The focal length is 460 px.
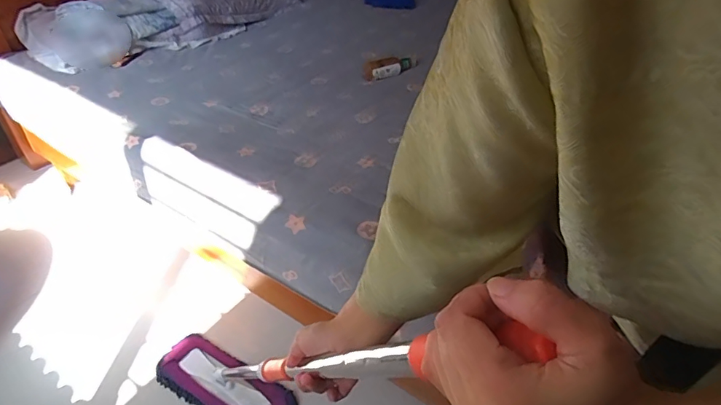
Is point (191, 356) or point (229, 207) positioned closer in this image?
point (229, 207)

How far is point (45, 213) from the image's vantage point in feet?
5.786

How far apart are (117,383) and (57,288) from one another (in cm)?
46.7

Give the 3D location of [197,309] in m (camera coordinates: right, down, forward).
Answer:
(-0.491, 0.321, 1.377)

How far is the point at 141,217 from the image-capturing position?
1553 millimetres

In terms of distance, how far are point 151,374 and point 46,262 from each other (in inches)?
29.76

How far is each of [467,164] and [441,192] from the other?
0.041m

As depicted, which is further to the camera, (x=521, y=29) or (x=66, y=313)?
(x=66, y=313)

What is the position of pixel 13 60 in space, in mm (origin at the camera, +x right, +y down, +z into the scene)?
(-1242, -510, 1641)

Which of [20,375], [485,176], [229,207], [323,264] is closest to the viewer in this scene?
[485,176]

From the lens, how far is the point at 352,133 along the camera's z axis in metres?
1.326

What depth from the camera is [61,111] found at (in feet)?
5.220

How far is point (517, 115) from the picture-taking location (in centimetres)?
23.7

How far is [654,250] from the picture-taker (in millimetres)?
221

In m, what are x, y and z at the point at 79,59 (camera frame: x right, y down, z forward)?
(-1.002, -0.511, 1.636)

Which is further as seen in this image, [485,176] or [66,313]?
[66,313]

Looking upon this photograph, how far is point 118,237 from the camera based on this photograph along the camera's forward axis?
1630mm

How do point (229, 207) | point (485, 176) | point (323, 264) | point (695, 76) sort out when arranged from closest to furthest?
point (695, 76), point (485, 176), point (323, 264), point (229, 207)

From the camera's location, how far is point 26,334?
1341mm

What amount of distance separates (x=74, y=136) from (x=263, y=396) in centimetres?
116.8

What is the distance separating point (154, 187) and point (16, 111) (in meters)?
0.795

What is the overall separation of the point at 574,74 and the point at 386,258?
25.6 cm

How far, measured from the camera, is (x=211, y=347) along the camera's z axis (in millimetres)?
1285
